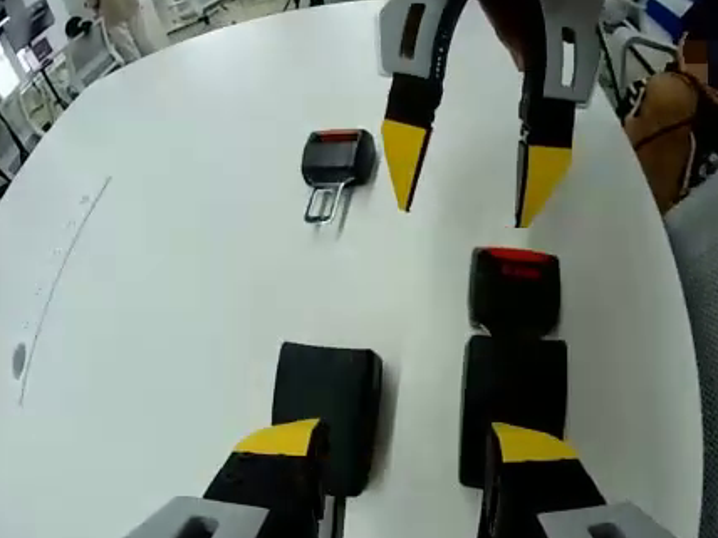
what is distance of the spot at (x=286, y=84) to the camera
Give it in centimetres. 35.7
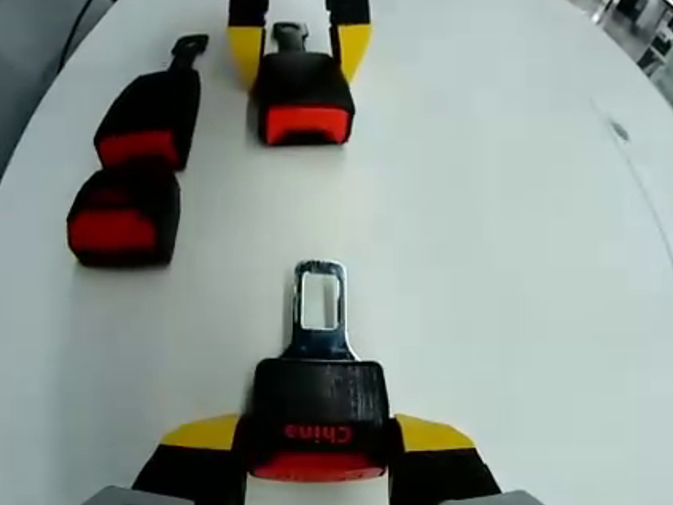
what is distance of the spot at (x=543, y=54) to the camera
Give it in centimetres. 35.5
